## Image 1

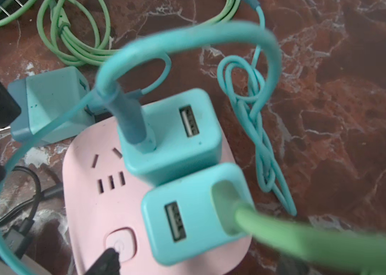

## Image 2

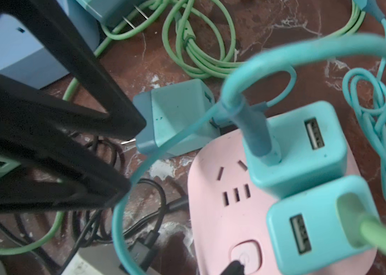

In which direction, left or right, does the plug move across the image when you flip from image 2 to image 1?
Left
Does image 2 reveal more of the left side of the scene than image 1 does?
Yes
